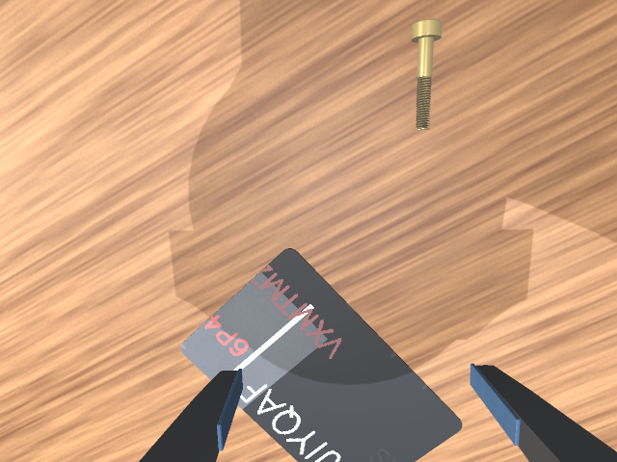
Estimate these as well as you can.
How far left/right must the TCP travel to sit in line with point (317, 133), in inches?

0.4 in left

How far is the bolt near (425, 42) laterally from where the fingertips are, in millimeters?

17 mm right

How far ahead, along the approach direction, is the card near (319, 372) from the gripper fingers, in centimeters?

Roughly 2.0 cm

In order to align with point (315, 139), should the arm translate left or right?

Left

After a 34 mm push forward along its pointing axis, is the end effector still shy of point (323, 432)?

No

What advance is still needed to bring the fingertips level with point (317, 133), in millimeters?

Roughly 16 mm

